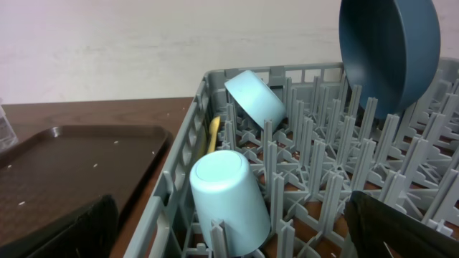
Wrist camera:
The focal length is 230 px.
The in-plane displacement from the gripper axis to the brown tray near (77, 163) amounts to 10.5 inches left and 6.1 inches down.
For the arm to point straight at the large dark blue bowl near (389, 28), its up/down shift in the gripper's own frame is 2.5 inches up.
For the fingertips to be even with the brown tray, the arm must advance 10.7 inches.
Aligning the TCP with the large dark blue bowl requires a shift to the right.
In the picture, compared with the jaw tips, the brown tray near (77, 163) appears higher.
